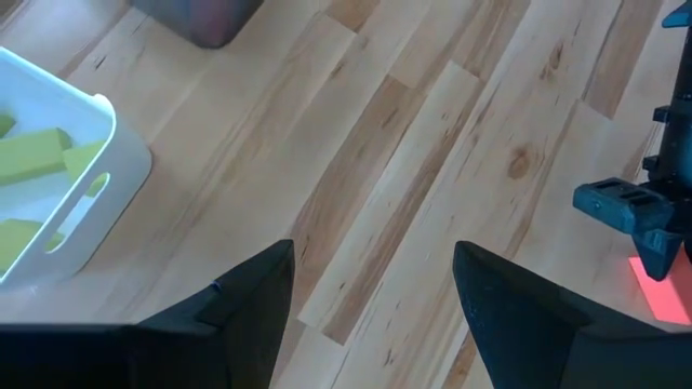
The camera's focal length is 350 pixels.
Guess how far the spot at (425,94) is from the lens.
32.9 cm.

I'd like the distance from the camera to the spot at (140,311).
26.3 cm.

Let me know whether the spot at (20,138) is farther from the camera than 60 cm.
Nope.

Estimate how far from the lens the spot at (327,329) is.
27.9 cm.

